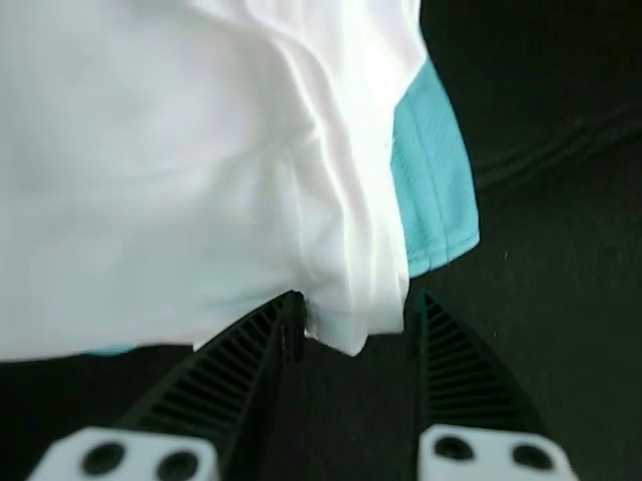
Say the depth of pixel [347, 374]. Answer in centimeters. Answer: 23.1 cm
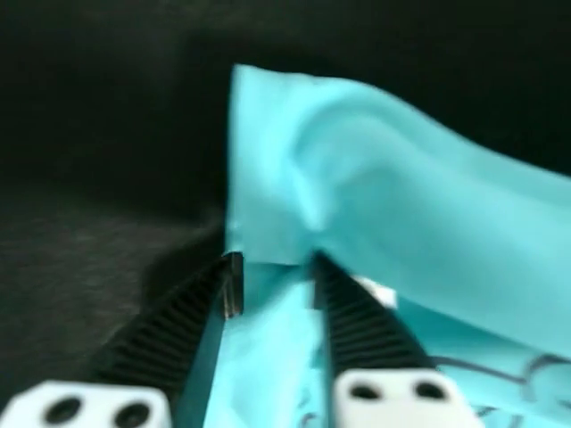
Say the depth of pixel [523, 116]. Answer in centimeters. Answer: 12.0 cm
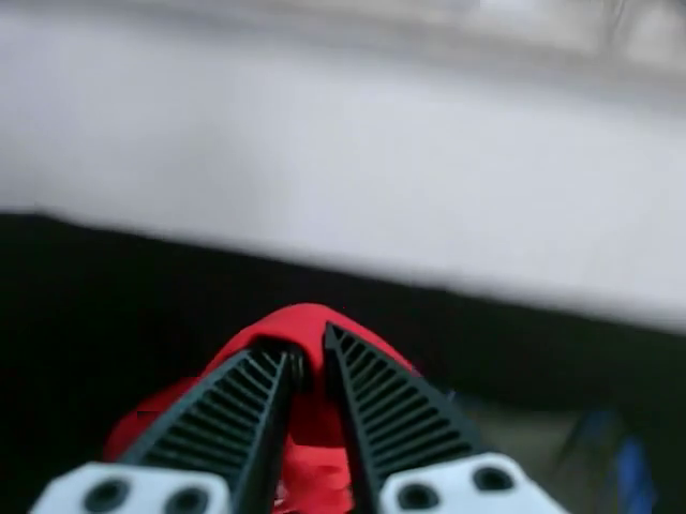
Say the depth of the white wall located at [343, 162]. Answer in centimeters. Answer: 46.6 cm
